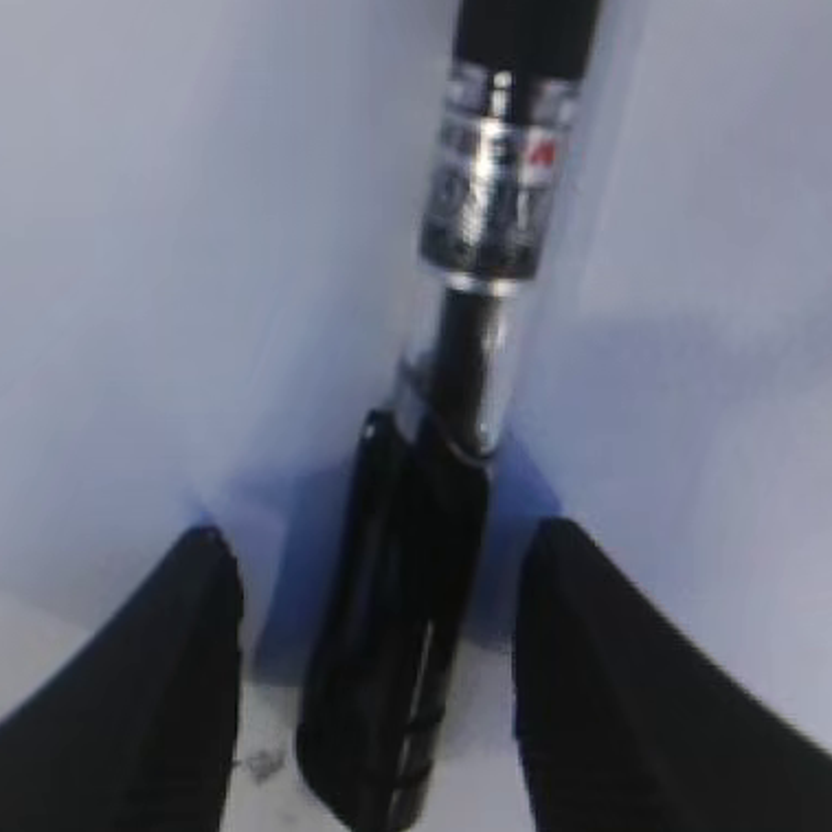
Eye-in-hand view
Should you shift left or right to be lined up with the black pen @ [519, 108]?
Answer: Hmm, right.
